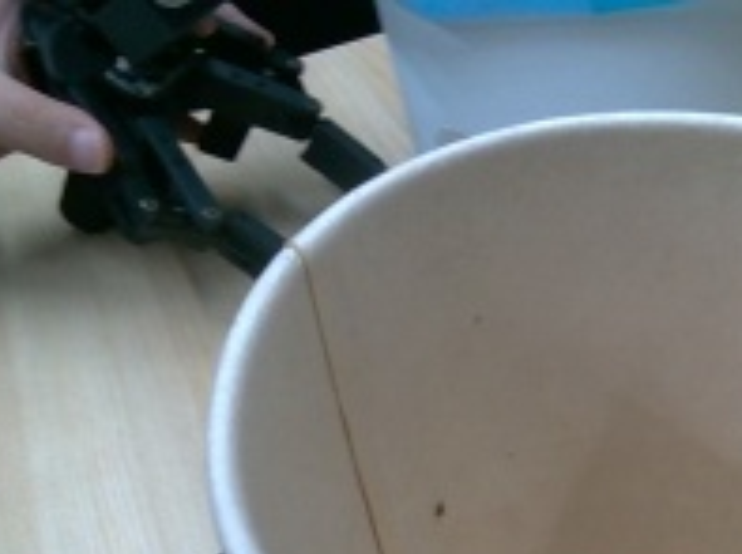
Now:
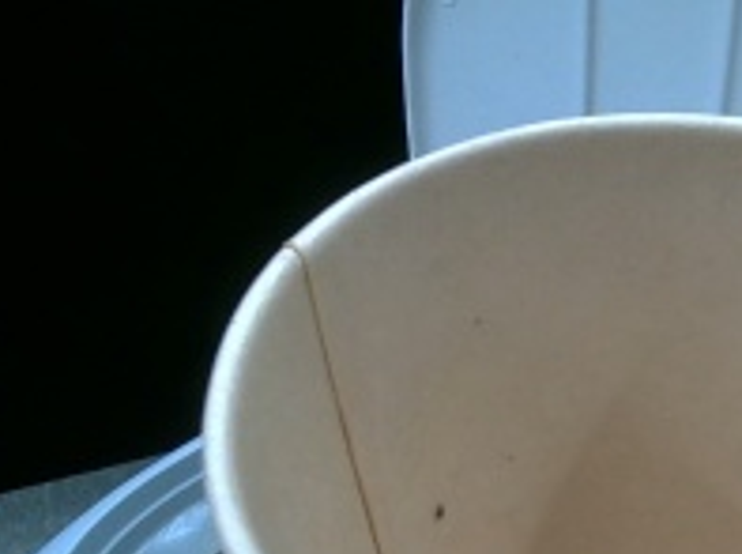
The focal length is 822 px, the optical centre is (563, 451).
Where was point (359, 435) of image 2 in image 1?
moved
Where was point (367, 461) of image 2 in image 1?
moved
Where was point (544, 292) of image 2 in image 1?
moved
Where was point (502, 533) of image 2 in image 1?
moved
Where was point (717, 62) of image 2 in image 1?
out of view
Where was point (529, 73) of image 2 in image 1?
out of view
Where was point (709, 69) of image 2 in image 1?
out of view
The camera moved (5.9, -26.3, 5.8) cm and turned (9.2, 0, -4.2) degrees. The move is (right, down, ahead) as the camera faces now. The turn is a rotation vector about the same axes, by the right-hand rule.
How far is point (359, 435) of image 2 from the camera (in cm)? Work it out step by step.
Match in image 1: it moved, so can't triangulate
Depth: about 8.9 cm
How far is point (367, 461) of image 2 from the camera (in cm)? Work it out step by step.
Match in image 1: it moved, so can't triangulate
Depth: about 9.1 cm
